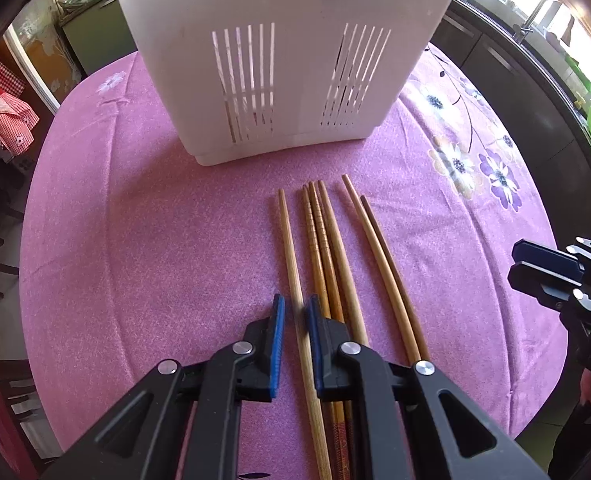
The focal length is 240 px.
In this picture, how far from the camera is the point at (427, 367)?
Close to 6.5 cm.

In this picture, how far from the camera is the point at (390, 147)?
Close to 16.8 cm.

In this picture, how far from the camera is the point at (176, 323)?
Close to 12.2 cm.

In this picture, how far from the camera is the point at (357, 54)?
Close to 8.5 cm.

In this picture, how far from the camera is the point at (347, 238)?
Close to 14.4 cm.

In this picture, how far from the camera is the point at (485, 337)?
Close to 13.1 cm.

